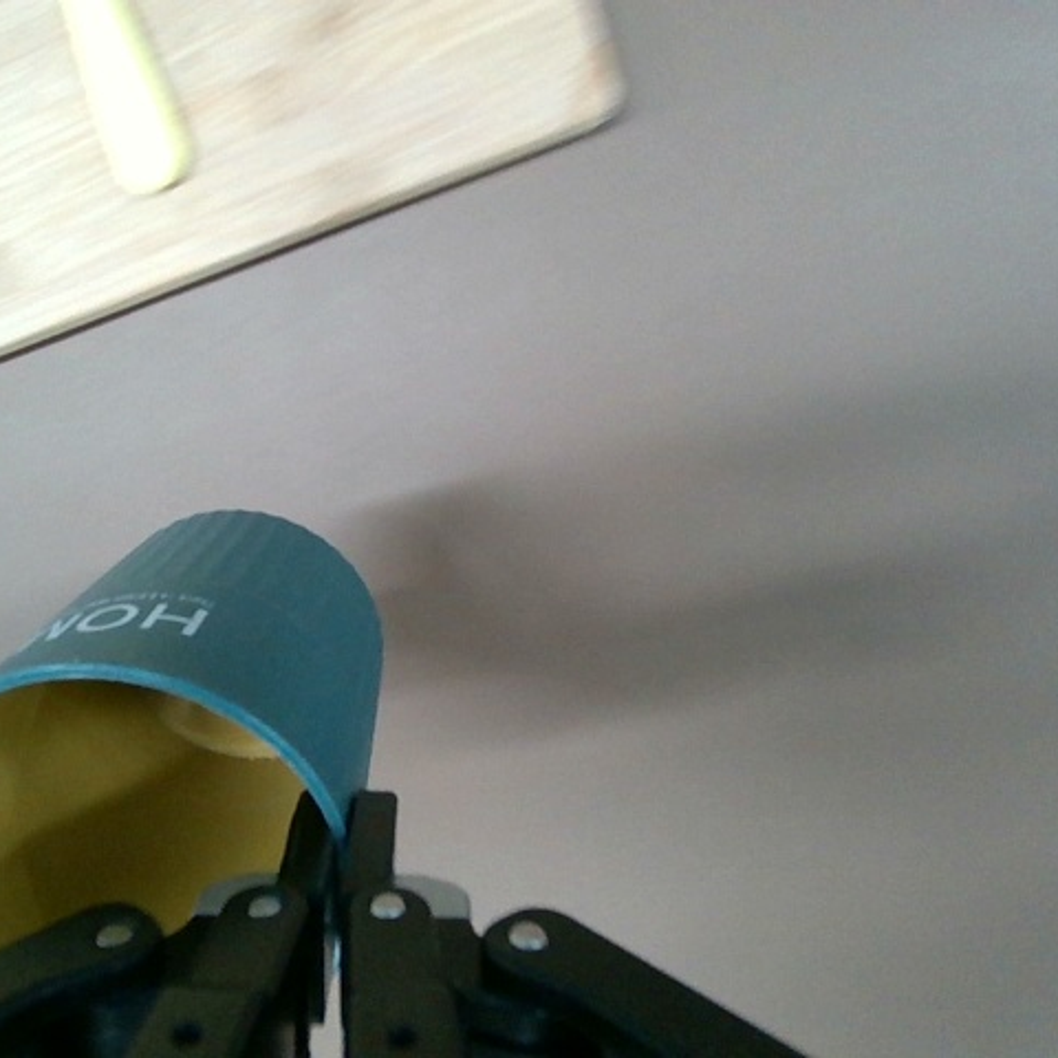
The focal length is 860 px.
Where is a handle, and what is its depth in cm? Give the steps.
Pixel: (131, 100)
Edges: (90, 102), (163, 78)
Size in the image = sqrt((163 - 90)^2 + (102 - 78)^2) = 77 px
Actual size ≈ 2.8 cm
Distance = focal length * actual size / size in the image = 860 * 2.8 / 77 = 31.3 cm
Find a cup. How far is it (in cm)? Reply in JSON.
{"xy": [131, 761], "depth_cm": 22.0}
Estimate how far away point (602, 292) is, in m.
0.311
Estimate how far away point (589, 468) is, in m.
0.325
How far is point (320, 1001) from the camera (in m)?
0.132
